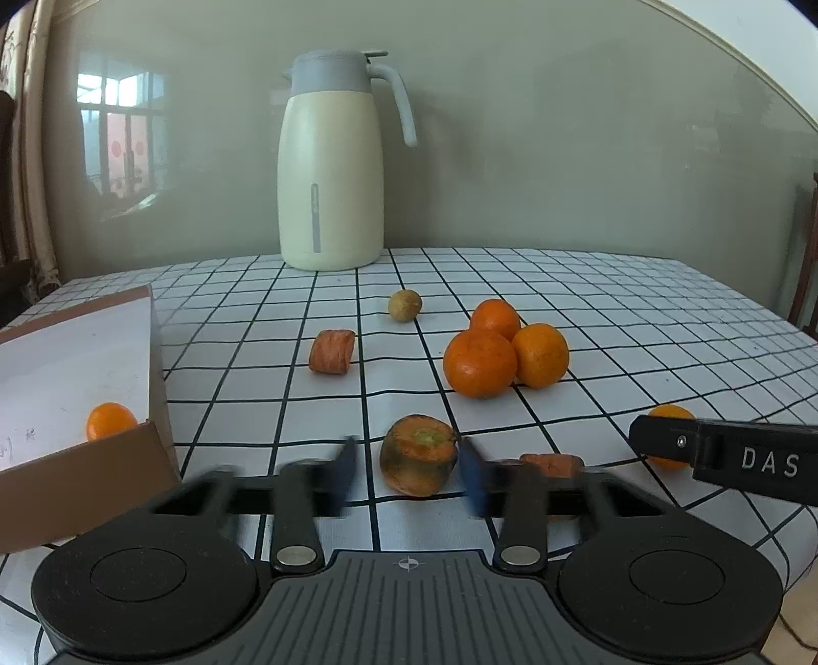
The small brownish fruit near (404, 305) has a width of 0.029 meters.
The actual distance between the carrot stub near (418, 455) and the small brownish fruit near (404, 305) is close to 0.181 meters.
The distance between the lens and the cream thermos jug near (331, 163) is 0.374 meters.
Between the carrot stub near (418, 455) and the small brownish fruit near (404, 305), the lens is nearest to the carrot stub.
